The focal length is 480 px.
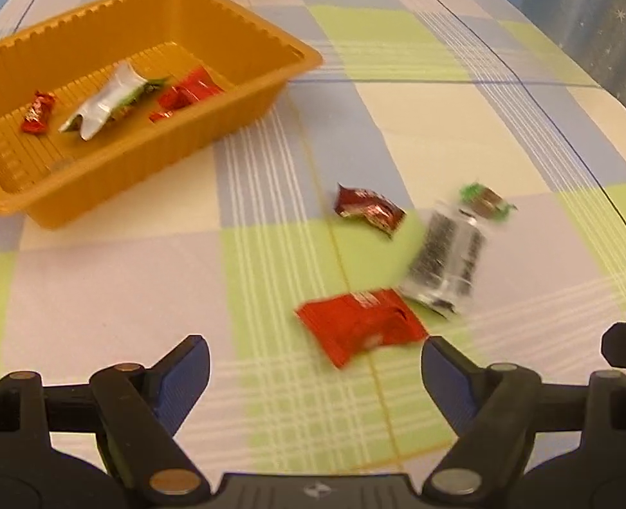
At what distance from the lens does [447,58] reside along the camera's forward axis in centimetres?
52.3

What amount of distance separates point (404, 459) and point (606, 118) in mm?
501

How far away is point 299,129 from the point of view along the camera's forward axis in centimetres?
40.3

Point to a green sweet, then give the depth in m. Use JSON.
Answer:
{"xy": [487, 201], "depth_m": 0.361}

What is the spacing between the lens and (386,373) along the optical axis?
0.28 m

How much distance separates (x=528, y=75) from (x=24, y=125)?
56.6 centimetres

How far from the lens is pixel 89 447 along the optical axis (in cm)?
21.8

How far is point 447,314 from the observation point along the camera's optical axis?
30.8cm

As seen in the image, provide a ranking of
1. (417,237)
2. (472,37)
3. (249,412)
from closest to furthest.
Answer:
(249,412)
(417,237)
(472,37)

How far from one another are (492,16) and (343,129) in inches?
16.73

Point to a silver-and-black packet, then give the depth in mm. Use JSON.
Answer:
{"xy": [445, 259], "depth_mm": 309}

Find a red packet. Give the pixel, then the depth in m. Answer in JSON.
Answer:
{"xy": [361, 324], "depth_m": 0.270}

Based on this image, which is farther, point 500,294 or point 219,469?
point 500,294

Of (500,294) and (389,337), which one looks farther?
(500,294)

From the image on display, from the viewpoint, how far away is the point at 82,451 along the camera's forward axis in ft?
0.71

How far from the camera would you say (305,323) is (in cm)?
28.2

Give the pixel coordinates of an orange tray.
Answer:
(8,181)

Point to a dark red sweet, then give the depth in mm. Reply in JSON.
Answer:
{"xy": [369, 208], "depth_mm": 337}

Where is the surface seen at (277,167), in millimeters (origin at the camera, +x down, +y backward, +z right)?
(-68, -371, -28)

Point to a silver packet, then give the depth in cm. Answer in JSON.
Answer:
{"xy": [107, 104], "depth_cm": 35.1}

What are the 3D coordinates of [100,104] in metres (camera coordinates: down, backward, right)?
(-0.119, -0.348, -0.173)

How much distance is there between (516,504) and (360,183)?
0.33 m

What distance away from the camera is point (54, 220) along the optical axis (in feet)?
0.96
